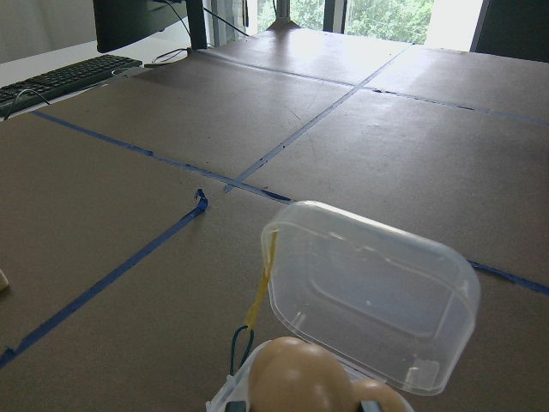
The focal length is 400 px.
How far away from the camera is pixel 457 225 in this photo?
40.7 cm

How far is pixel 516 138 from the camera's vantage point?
0.583m

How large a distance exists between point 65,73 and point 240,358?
105.2 cm

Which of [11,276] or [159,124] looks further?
[159,124]

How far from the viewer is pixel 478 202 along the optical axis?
0.443 m

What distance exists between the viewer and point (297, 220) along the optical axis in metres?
0.201

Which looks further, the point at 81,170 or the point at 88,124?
the point at 88,124

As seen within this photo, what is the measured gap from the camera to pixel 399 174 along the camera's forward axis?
0.491 m

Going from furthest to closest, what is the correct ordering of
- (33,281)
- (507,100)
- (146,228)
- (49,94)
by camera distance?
1. (49,94)
2. (507,100)
3. (146,228)
4. (33,281)

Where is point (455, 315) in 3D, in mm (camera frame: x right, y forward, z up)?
(102, 226, -61)

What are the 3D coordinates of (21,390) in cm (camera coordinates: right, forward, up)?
(-16.3, 25.5, -11.7)

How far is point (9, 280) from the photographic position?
1.098 ft

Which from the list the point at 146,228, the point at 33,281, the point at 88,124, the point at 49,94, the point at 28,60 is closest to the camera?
the point at 33,281

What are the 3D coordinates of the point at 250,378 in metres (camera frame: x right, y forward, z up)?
(-0.010, 0.163, -0.070)

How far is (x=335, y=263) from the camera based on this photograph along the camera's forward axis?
22.2 cm

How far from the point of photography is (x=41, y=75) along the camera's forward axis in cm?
104.6

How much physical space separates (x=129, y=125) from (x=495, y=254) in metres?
0.508

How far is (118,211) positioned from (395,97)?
1.713ft

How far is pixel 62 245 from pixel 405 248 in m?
0.315

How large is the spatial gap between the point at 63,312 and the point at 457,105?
663 mm

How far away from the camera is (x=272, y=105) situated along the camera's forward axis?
2.211 feet

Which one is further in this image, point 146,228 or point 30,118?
point 30,118

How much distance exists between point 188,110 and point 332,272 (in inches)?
19.67
